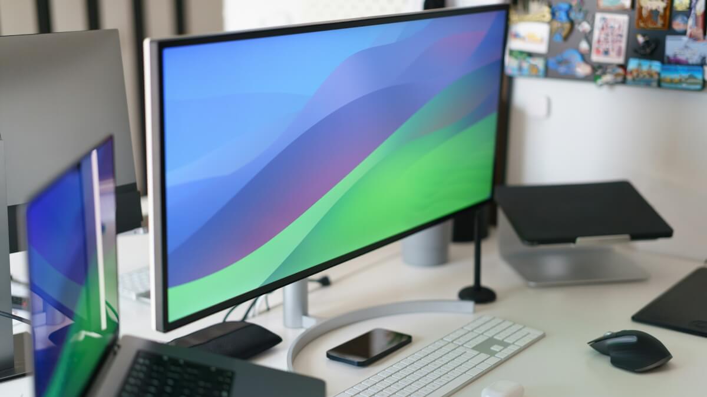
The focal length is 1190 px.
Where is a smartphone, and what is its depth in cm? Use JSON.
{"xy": [369, 347], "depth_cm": 177.4}
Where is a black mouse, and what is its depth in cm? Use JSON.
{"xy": [632, 350], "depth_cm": 172.8}
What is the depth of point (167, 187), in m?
1.485
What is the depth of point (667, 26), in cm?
211.1
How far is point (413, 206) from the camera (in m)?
1.895
